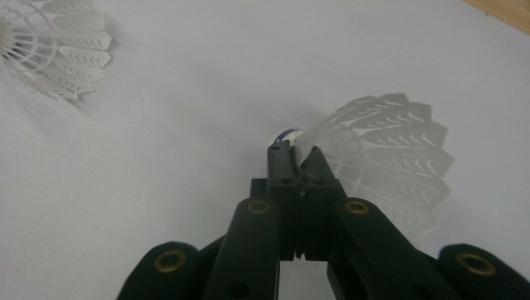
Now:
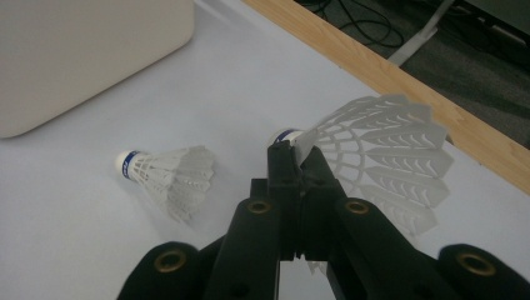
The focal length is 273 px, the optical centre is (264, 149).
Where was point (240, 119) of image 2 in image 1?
out of view
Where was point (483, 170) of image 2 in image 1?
[490, 22]
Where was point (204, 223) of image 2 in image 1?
[102, 105]
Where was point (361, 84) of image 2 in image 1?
out of view
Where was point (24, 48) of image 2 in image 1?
out of view
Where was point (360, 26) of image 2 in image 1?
out of view
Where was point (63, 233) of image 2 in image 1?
out of view
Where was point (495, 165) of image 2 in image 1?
[506, 23]
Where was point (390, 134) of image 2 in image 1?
moved
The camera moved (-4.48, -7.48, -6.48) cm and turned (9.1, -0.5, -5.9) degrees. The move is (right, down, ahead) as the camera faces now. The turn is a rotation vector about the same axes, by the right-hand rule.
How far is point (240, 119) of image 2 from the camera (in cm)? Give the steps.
In image 1: out of view, so can't triangulate
Estimated depth ≈ 29.6 cm
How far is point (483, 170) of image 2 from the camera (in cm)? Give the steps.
In image 1: (490, 22)
Lens distortion: small
Corrected for the turn = (490, 22) rotated by (-9.1, 0.5, 5.9) degrees = (491, 93)
Disparity in y = 93 - 170 = -77 px
Pixels from centre = 93 - 149 = -56 px
Depth = (focal length × move down - pixels from centre × move ahead) / disparity = (273 × (-7.48) - (-56) × (-6.48)) / (-77) = (-2042.04 - 362.88) / (-77) = -2404.92 / (-77) = 31.2 cm
